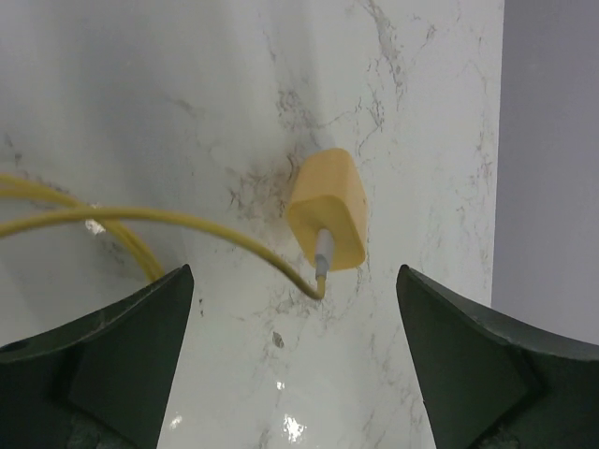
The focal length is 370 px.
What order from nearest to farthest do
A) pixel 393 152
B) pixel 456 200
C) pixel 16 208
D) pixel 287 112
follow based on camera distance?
pixel 16 208
pixel 287 112
pixel 393 152
pixel 456 200

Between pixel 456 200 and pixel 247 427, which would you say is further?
pixel 456 200

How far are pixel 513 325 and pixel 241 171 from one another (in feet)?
0.398

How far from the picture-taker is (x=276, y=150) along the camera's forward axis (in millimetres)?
177

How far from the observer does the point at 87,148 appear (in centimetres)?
12.5

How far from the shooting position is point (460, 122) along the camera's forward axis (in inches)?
11.34

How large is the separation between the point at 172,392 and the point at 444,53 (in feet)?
0.882

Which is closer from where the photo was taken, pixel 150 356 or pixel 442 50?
pixel 150 356

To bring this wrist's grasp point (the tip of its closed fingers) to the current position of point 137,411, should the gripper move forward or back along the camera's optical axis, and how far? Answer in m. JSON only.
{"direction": "back", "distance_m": 0.050}

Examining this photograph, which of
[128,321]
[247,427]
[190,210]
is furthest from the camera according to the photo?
[247,427]

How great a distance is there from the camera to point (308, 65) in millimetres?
180

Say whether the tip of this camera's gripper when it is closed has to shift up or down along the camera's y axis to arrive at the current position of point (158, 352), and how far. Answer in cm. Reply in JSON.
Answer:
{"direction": "down", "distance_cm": 1.9}

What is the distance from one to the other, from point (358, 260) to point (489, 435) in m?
0.094

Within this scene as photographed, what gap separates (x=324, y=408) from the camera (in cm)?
24.3

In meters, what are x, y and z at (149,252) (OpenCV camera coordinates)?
(-0.059, 0.011, 0.146)

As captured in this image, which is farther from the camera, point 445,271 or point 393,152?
point 445,271

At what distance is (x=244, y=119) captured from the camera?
0.163m

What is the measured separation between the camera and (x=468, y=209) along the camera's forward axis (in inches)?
12.83

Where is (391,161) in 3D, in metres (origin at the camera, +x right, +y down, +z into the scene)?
(0.061, -0.042, 0.239)

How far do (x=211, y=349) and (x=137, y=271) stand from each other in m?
0.056

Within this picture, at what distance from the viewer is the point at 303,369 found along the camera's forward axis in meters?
0.221

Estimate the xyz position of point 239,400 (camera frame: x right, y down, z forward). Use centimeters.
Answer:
(-3.1, 9.3, 19.2)

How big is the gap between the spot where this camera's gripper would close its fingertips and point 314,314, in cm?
7.7

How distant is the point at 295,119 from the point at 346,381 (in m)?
0.180

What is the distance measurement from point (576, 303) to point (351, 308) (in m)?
0.320

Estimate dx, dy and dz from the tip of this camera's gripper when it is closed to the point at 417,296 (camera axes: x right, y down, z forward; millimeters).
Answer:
(42, 3, -27)

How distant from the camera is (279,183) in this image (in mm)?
183
